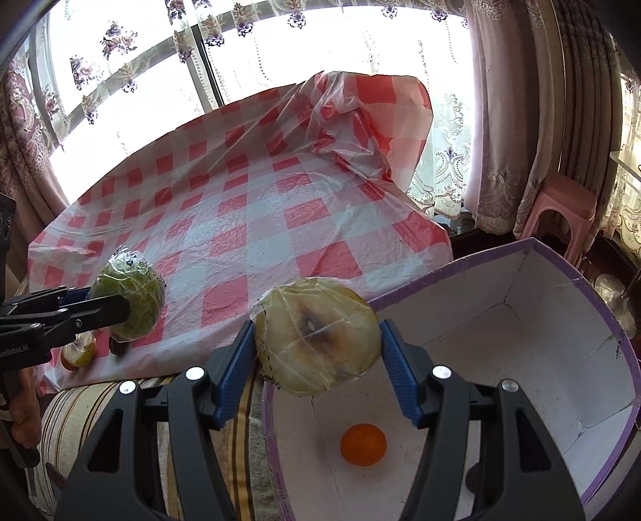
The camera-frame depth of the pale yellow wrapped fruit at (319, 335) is 11.2 centimeters.
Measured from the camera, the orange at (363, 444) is 17.5 centimeters away.
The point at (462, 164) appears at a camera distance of 89.0 centimeters.
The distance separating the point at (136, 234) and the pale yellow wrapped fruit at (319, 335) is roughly 56.3 centimeters.
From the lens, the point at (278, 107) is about 52.6 centimeters away.
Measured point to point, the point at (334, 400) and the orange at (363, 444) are 7.4 centimeters apart.
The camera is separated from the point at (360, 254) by 24.5 centimeters.
